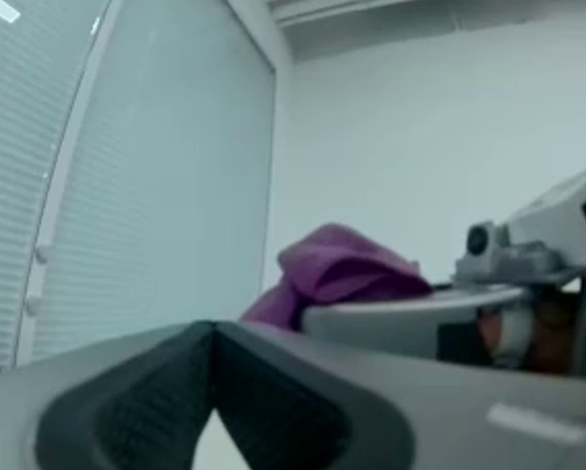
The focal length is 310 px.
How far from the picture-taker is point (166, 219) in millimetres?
906

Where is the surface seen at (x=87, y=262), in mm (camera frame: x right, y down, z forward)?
(-480, 86, 644)

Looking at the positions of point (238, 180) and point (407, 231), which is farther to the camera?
point (407, 231)

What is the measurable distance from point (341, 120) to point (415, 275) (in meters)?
1.778

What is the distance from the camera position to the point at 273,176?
1654mm

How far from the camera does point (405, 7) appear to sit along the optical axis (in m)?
1.891

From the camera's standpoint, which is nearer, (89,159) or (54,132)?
(54,132)

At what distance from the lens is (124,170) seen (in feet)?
2.402

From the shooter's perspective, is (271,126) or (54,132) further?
(271,126)

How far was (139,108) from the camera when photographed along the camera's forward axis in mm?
759

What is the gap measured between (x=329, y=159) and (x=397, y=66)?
0.770 meters

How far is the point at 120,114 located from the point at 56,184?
0.281 m

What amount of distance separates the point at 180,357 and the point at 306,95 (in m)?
2.018

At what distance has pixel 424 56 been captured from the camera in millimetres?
1768

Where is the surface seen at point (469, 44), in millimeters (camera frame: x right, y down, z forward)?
(1174, -1106, 1705)

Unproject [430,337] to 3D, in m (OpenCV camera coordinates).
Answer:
(0.056, 0.042, 0.129)

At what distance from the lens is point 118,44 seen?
65.4 cm

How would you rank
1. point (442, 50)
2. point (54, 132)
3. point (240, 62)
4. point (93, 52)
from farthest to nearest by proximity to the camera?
1. point (442, 50)
2. point (240, 62)
3. point (93, 52)
4. point (54, 132)

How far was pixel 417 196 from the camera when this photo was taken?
62.42 inches

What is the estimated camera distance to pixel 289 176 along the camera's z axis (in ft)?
5.693

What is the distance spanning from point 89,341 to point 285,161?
1371 mm

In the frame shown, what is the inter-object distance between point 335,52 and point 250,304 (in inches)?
66.84

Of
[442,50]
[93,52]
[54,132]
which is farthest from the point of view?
[442,50]
